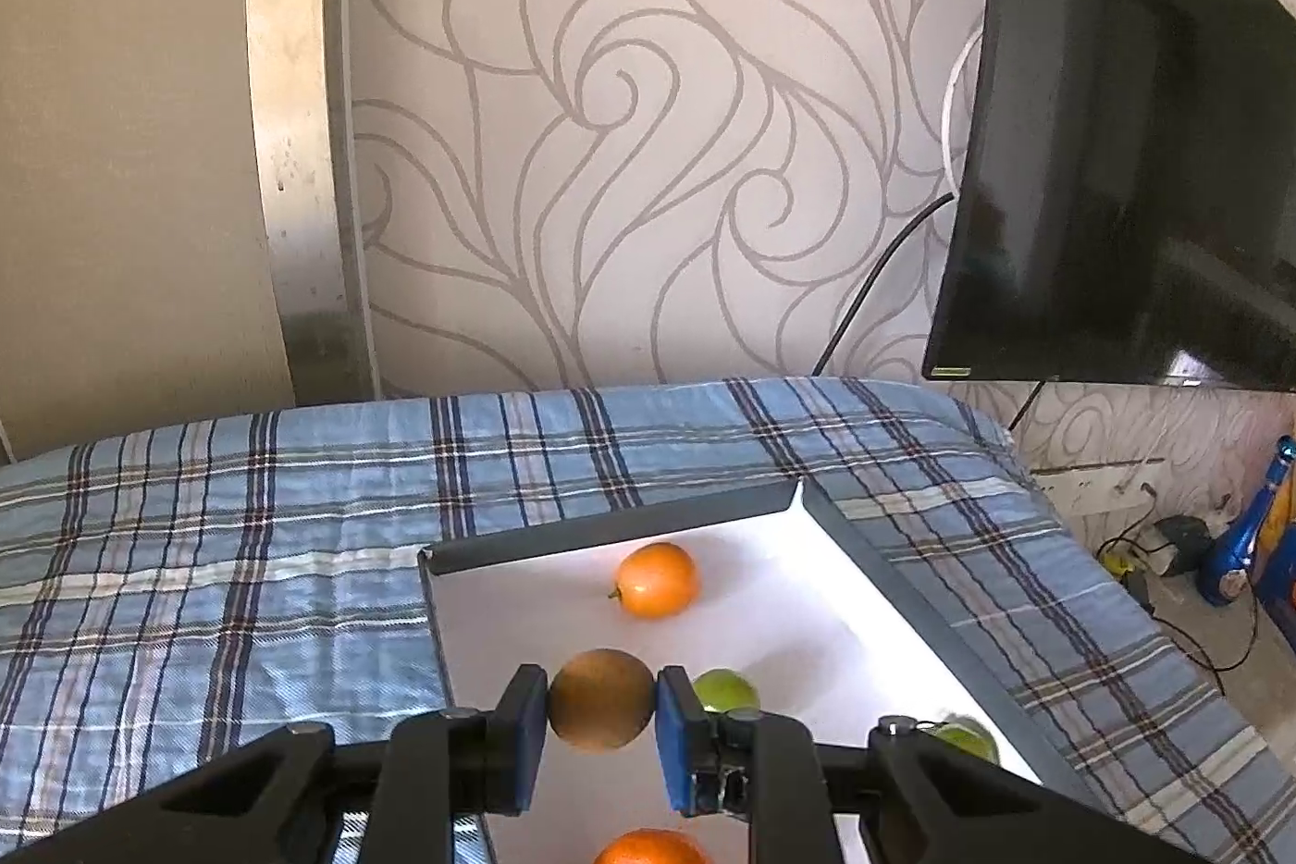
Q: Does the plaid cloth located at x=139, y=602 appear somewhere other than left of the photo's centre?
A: no
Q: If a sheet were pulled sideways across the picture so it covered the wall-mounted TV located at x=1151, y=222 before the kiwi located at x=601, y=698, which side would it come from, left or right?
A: right
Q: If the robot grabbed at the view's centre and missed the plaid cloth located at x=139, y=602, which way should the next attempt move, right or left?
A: left
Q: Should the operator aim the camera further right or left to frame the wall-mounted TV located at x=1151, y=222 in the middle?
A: right
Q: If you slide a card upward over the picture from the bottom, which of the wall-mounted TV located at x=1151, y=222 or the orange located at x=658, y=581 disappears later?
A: the wall-mounted TV
